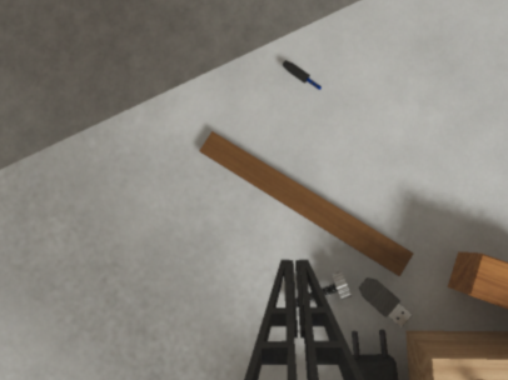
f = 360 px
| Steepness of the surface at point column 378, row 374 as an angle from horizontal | 0° |
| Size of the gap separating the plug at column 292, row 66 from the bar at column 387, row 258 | 7.2 centimetres |
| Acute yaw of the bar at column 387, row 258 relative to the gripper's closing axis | 33° |
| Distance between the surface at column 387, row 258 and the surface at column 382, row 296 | 2.8 centimetres |
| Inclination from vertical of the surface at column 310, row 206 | 90° |
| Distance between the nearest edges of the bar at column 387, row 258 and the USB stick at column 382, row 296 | 1.1 centimetres |
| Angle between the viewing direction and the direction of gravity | 14° |
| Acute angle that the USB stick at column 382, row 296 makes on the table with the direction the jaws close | 42° |
